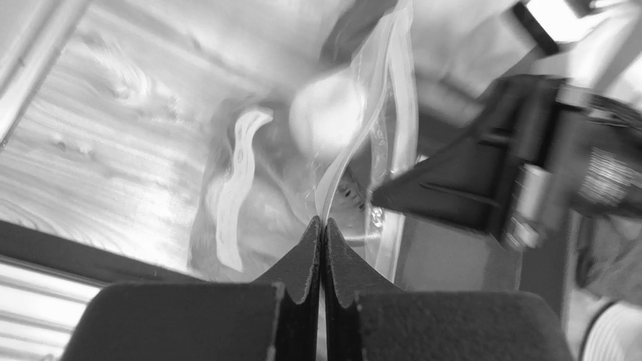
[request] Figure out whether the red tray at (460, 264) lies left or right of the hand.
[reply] right
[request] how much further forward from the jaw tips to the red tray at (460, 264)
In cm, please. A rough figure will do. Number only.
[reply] 15
